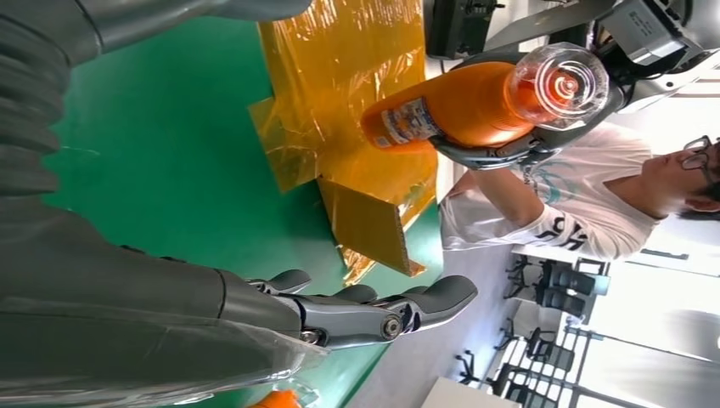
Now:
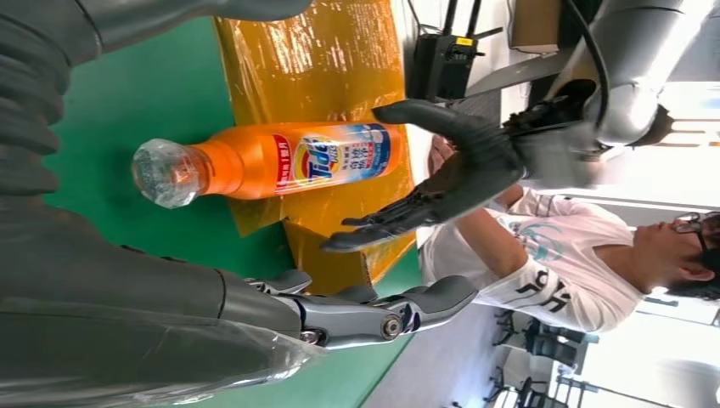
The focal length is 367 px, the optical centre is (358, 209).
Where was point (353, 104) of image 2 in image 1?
[378, 64]
